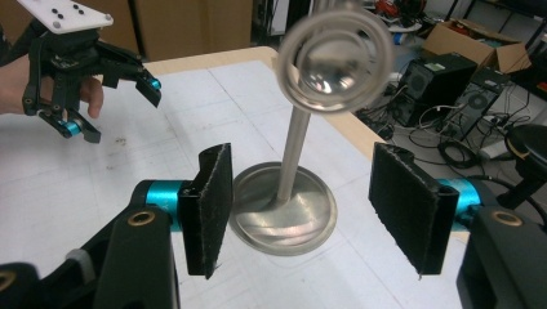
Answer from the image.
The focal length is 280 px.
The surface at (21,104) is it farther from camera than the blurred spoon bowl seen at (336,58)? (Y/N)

Y

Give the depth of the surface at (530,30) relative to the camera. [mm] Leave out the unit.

2425

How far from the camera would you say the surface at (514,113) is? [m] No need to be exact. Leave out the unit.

1.82

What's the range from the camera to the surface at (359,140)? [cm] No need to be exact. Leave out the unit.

50

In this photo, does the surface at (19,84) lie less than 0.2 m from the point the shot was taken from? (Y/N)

N

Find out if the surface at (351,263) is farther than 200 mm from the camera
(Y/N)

Y

